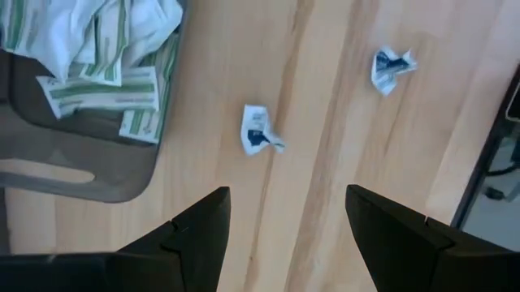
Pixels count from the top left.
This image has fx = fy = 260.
Prompt: On which side of the white printed paper packet at pixel x=80, y=94, left or right as the camera sees it, should a brace go so it doesn't tip when the gripper pulls it sideways?
Response: right

Prompt: Approaching the white printed paper packet at pixel x=80, y=94 to sweep it over to the small white packet at pixel x=257, y=135: come at it from the left or right, in camera terms?
Response: left

Prompt: Measuring x from the photo's centre, increasing to the left, is the dark grey plastic bin at pixel x=76, y=142's horizontal error positive or negative?
Response: positive

Prompt: If the hand sits mid-frame, which side of it, right or left, has less room to spare because of the dark grey plastic bin at pixel x=76, y=142?
Response: left

